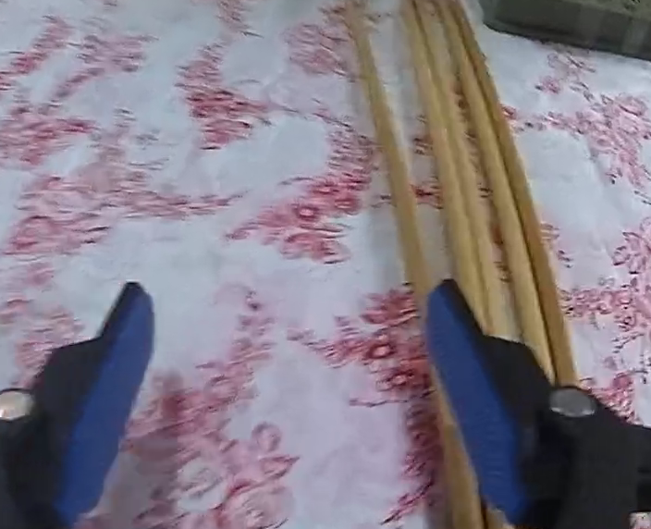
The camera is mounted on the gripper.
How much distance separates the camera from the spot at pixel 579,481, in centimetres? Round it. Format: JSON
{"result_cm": 7}
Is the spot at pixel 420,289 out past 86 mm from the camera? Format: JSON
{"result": true}
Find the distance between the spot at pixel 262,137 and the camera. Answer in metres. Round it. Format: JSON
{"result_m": 0.20}
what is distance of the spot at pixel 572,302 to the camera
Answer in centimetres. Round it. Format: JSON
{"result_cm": 18}
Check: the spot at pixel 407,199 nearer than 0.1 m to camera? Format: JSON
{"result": false}
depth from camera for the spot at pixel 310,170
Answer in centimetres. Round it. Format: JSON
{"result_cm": 20}
